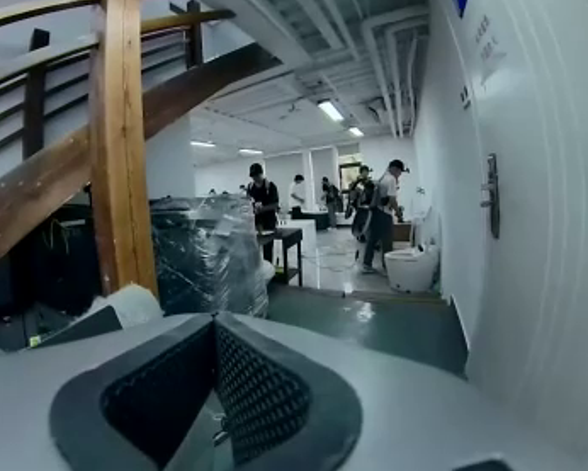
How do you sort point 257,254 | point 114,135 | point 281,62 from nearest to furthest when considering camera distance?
point 114,135 → point 257,254 → point 281,62

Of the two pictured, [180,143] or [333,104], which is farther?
[333,104]

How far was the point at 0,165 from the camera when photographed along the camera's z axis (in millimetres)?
997

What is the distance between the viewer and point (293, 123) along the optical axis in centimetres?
441.6

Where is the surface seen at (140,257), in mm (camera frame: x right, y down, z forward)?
(-507, 92, 769)

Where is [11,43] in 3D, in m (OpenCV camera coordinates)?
(-2.059, -1.412, 0.815)

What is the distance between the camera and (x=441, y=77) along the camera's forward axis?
173.0 centimetres

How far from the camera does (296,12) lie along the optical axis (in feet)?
5.66

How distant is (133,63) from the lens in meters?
0.66

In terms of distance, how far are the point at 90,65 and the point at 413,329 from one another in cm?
249.0

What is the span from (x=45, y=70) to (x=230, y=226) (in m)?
2.00

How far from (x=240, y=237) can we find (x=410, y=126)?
472.9 centimetres

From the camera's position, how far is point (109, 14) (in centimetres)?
52.8

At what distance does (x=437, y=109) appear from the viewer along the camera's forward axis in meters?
2.21

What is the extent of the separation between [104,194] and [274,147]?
4414 mm

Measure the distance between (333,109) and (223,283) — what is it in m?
3.28

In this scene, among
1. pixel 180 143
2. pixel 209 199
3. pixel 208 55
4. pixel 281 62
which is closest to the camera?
pixel 209 199

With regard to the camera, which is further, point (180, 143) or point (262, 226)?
point (262, 226)

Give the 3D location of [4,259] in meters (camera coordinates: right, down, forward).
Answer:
(-1.388, 0.202, 0.775)

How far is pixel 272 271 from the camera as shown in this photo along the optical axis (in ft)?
7.56

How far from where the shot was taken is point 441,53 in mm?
1515

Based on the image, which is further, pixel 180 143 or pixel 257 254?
pixel 180 143

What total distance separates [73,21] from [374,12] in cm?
265.7
